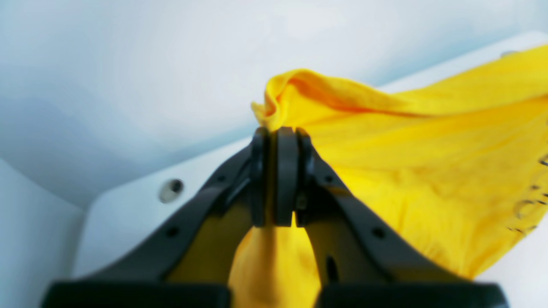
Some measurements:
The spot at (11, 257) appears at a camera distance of 489mm.
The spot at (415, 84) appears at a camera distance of 558mm.
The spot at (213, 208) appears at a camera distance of 73mm.
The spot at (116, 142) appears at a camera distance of 561mm.
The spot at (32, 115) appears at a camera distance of 476mm.
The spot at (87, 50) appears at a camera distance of 425mm.
